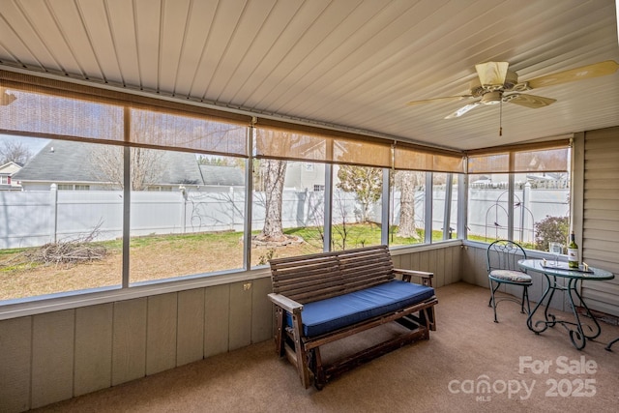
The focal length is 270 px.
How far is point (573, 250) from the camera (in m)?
2.92
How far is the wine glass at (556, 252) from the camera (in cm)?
335.4
